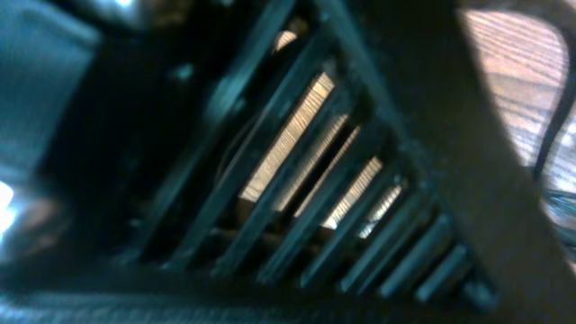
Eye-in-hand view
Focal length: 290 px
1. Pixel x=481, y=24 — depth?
10.9 inches
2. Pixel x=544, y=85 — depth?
9.4 inches
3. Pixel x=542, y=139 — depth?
9.2 inches
